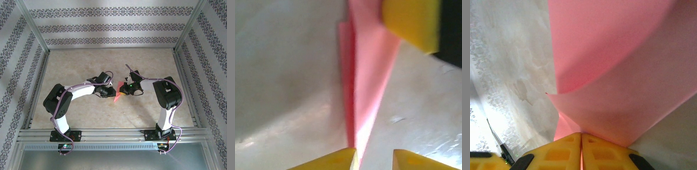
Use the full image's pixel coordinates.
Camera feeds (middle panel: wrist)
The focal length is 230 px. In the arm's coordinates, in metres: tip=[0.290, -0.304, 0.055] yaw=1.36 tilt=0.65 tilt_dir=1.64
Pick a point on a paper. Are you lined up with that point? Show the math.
Paper: at (368, 56)
Where the gripper would land if lowered vertically: (332, 122)
Offset right in the picture ≈ 0.022 m
Offset up in the picture ≈ 0.034 m
Picture right, in the arm's axes = (cos(yaw), sin(yaw)) = (cos(1.36), sin(1.36)) = (0.209, 0.978)
Picture up, in the arm's axes = (-sin(yaw), cos(yaw)) = (-0.978, 0.209)
Move = offset right × picture right + offset up × picture up = 0.022 × (0.209, 0.978) + 0.034 × (-0.978, 0.209) = (-0.029, 0.029) m
Goal = tip + move = (0.290, -0.304) + (-0.029, 0.029) = (0.261, -0.275) m
Length of the move = √((-0.029)² + 0.029²) = 0.041 m
Lined up (within 0.02 m)? 0.041 ≥ 0.02, so no
